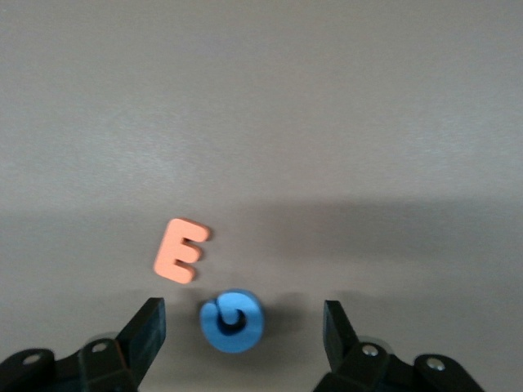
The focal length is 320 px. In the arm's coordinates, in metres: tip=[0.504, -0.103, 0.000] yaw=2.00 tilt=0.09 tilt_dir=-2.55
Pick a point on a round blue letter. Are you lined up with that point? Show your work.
Round blue letter: pixel (233, 322)
Where the gripper would land: (244, 319)
Offset right in the image ≈ -0.005 m
Offset up in the image ≈ -0.002 m
Image right, in the arm's axes = (cos(yaw), sin(yaw)) = (cos(2.00), sin(2.00)) = (-0.416, 0.909)
Image up, in the arm's axes = (-sin(yaw), cos(yaw)) = (-0.909, -0.416)
Move = offset right × image right + offset up × image up = -0.005 × (-0.416, 0.909) + (-0.002) × (-0.909, -0.416) = (0.004, -0.004) m
New position = tip + move = (0.504, -0.103) + (0.004, -0.004) = (0.508, -0.107) m
Distance to move = √(0.004² + (-0.004)²) = 0.006 m
Lined up (within 0.02 m)? 0.006 < 0.02, so yes
